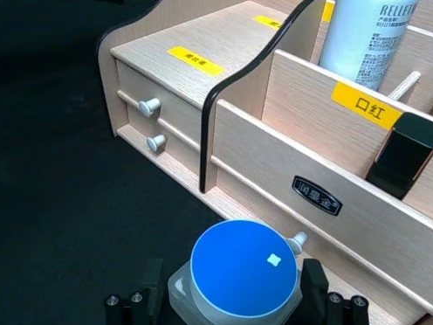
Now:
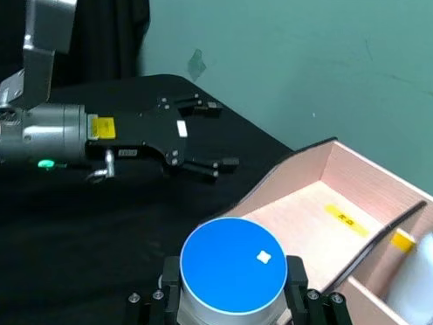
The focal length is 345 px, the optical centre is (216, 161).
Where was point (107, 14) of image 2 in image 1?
out of view
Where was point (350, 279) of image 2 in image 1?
[278, 50]
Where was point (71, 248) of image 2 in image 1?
out of view
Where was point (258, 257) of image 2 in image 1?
moved
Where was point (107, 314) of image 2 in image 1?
[26, 159]
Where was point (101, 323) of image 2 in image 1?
[19, 168]
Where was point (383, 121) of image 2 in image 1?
out of view
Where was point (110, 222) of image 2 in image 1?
[23, 84]
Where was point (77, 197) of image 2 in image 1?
out of view
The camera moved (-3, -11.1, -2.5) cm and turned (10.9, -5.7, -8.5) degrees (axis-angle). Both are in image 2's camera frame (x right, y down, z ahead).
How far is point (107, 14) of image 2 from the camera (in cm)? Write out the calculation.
Same point in image 1: out of view, so can't triangulate
Depth ≈ 85.5 cm
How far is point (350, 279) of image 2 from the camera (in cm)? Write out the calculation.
Same point in image 1: (278, 50)
Lens distortion: small
Without the rotation = (278, 50) rotated by (-10.9, 5.7, 8.5) degrees = (322, 130)
Shift in y = 130 - 279 = -149 px
Pixels from centre = 130 - 161 = -31 px
Depth = (focal length * move down - pixels from centre * move ahead) / shift = (345 * (-11.1) - (-31) * (-2.5)) / (-149) = (-3829.5 - 77.5) / (-149) = -3907 / (-149) = 26.2 cm
